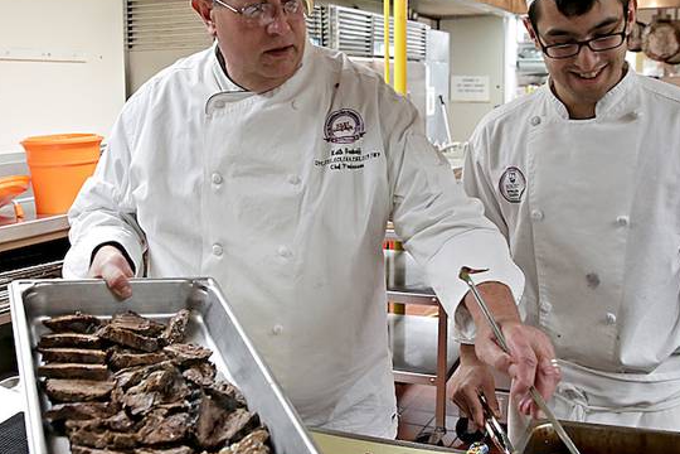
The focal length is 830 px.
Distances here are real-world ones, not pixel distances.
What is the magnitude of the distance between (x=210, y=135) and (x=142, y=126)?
0.74ft

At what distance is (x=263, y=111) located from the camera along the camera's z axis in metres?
1.92

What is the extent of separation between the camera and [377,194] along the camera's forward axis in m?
1.89

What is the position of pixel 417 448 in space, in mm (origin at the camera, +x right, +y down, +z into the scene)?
(143, 408, 1531)

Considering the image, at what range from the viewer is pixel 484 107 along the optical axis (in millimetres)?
10151

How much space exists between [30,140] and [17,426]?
9.19ft

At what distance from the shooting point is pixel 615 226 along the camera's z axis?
204 centimetres

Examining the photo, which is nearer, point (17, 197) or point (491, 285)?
point (491, 285)

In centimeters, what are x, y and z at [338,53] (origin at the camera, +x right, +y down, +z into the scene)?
(0, -44, 213)

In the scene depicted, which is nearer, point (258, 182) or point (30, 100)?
point (258, 182)

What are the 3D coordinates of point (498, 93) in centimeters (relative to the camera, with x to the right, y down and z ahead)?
(192, -161, 1008)

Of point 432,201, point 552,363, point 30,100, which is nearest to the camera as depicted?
point 552,363

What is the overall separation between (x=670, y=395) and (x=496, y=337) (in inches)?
33.7

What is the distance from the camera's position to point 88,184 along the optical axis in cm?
218

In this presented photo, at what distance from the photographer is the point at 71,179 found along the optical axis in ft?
14.3

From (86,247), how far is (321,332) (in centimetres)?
57

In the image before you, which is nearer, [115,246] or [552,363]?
[552,363]

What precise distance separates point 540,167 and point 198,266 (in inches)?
35.8

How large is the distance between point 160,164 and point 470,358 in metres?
0.87

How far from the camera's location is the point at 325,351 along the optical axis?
1.91 meters

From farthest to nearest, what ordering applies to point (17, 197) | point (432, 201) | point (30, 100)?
point (30, 100), point (17, 197), point (432, 201)

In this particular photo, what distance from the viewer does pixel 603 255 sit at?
2.06 metres

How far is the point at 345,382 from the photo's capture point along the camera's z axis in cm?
194
